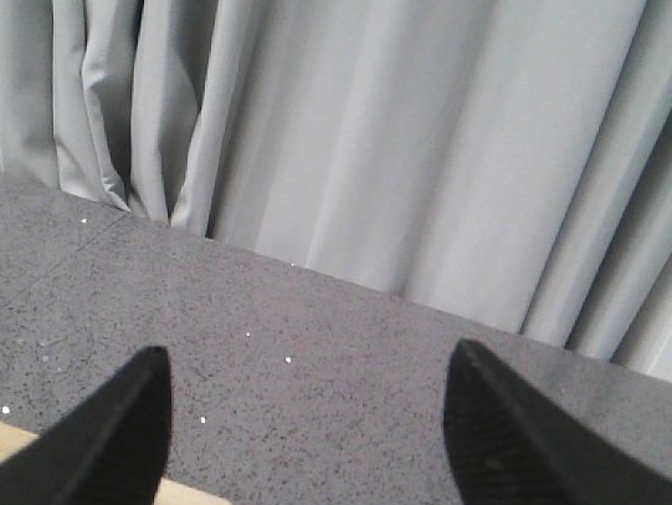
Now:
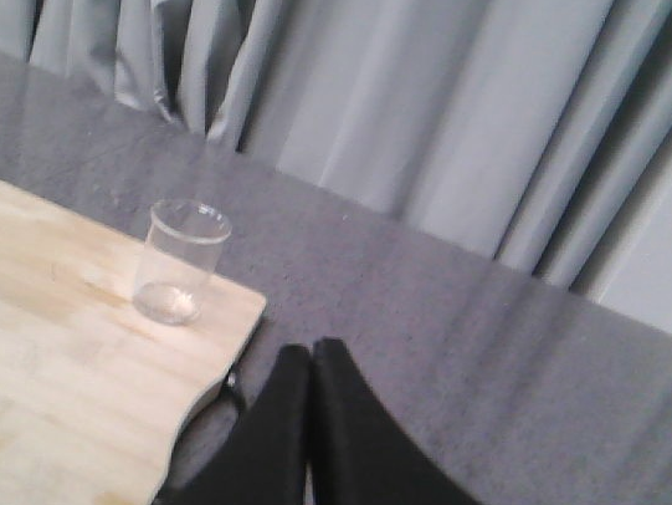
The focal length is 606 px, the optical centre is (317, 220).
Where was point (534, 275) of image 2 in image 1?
[568, 348]
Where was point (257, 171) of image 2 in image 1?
[232, 258]
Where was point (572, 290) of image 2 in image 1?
[614, 362]
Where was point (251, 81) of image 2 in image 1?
[213, 158]
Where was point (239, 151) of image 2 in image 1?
[209, 237]
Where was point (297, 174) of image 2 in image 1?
[280, 254]
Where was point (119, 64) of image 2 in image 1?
[60, 150]
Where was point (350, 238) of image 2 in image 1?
[348, 343]
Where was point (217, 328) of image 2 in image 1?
out of view
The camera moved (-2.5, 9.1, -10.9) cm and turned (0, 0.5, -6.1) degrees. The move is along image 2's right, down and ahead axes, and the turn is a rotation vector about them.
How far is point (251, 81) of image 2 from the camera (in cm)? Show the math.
Same point in image 1: (213, 158)
Lens distortion: small
With the camera's turn undone = (213, 158) rotated by (0, -0.5, 6.1) degrees = (215, 147)
Parallax in y = 147 - 81 = 66 px
Pixels from centre = 147 - 220 = -73 px
Depth = (focal length · move down - pixels from centre · move ahead) / parallax = (606 · 9.1 - (-73) · (-10.9)) / 66 = (5514.6 - 795.7) / 66 = 4718.9 / 66 = 71.5 cm
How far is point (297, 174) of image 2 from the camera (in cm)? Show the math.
Same point in image 1: (280, 254)
Lens distortion: small
With the camera's turn undone = (280, 254) rotated by (0, -0.5, 6.1) degrees = (271, 250)
Parallax in y = 250 - 174 = 76 px
Pixels from centre = 250 - 220 = 30 px
Depth = (focal length · move down - pixels from centre · move ahead) / parallax = (606 · 9.1 - 30 · (-10.9)) / 76 = (5514.6 - (-327)) / 76 = 5841.6 / 76 = 76.9 cm
